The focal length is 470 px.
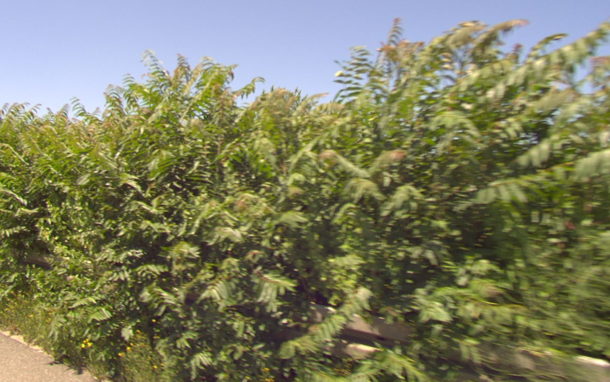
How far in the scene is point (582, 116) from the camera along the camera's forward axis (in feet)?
7.42

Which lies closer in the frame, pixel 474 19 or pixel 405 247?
pixel 405 247

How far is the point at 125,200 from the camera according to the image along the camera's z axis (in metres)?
4.33

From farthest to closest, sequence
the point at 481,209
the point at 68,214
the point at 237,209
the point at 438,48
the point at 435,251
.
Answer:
the point at 68,214 → the point at 237,209 → the point at 438,48 → the point at 481,209 → the point at 435,251

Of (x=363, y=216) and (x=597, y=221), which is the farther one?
(x=363, y=216)

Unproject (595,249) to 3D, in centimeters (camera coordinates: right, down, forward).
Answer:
(134, 26, 238)

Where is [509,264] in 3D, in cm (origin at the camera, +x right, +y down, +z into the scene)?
(92, 32, 229)

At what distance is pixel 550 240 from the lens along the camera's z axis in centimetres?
238

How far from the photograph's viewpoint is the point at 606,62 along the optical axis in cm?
222

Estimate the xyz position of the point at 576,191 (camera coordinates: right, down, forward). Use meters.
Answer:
(1.32, 0.00, 2.50)

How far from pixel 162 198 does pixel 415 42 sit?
2.29 metres

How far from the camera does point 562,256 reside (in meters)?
2.39

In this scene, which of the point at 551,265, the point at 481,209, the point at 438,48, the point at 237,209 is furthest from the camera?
the point at 237,209

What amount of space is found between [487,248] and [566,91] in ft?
2.71

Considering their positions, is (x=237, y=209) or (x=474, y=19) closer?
(x=474, y=19)

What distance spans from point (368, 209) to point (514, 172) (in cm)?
79

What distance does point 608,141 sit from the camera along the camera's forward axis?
229cm

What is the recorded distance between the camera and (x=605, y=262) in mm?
2038

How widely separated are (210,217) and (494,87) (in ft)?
6.87

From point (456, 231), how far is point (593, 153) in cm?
71

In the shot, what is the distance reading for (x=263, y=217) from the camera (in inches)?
116

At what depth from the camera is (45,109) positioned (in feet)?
21.9

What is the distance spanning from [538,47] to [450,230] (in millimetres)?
982
